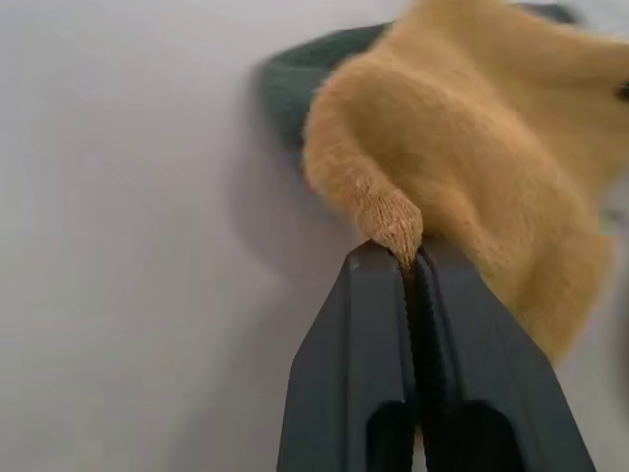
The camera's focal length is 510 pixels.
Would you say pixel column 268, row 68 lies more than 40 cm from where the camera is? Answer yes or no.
no
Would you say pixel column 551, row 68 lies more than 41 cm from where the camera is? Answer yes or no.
no
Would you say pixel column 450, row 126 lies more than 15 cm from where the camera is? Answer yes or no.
no
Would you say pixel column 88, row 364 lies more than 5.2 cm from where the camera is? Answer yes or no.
yes
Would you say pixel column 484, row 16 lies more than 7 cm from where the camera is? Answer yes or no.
yes
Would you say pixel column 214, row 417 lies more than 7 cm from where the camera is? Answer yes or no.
yes
